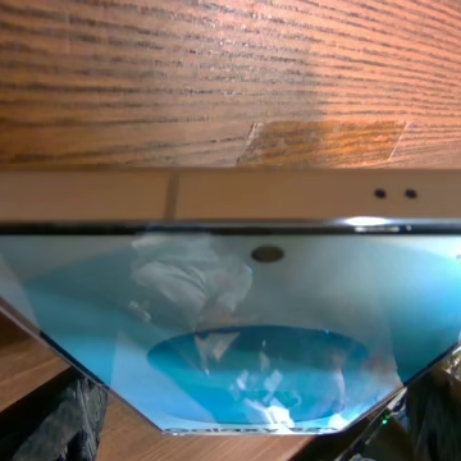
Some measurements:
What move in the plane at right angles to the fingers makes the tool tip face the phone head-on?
0.0 centimetres to the left, then 3.9 centimetres up.
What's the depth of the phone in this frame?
Approximately 5.7 centimetres.
